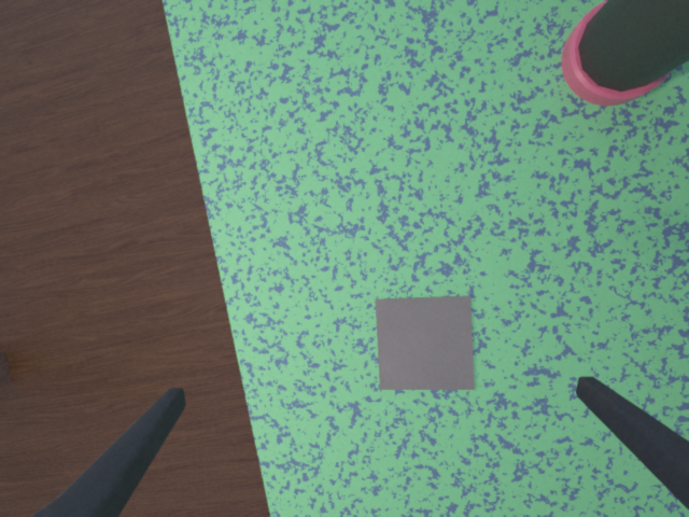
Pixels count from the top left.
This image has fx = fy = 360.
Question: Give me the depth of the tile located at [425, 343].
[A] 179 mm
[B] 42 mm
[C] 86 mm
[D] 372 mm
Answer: [D]

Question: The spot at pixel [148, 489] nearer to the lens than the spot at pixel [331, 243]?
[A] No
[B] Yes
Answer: [A]

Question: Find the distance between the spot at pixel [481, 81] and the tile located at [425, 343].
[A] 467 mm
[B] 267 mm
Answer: [B]

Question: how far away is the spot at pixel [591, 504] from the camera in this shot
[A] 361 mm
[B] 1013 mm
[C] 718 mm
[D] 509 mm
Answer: [A]

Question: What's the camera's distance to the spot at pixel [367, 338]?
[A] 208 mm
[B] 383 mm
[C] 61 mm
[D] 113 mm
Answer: [B]

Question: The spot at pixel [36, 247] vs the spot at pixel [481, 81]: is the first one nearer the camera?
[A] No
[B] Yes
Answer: [A]

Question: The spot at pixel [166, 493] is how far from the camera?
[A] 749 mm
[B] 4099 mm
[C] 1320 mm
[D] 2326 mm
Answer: [C]

